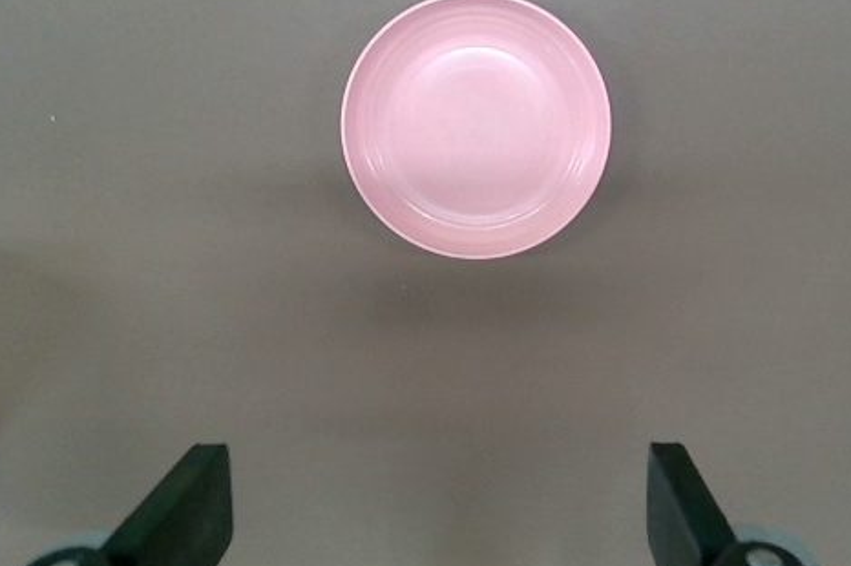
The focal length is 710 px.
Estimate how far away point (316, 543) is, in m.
0.625
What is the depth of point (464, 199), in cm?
55.0
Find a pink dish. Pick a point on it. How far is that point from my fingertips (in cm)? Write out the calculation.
Where the fingertips would meet: pixel (441, 459), depth ≈ 16.4 cm
Pink dish: pixel (477, 125), depth ≈ 53.9 cm
Ahead = object depth - fingertip depth = 53.9 - 16.4 = 37.5 cm
Right of the fingertips ≈ 0.4 cm
Down from the fingertips ≈ -11.3 cm
Distance = sqrt(ahead^2 + right^2 + down^2) = sqrt(37.5^2 + 0.4^2 + (-11.3)^2) = 39.2 cm
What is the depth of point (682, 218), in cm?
55.8
